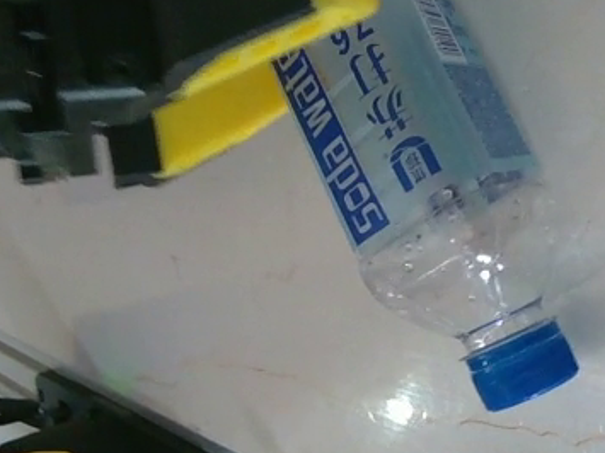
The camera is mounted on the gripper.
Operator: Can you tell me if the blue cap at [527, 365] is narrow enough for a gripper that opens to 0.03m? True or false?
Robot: true
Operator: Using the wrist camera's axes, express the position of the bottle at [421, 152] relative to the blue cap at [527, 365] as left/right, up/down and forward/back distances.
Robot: 0.033m left, 0.063m up, 0.012m back
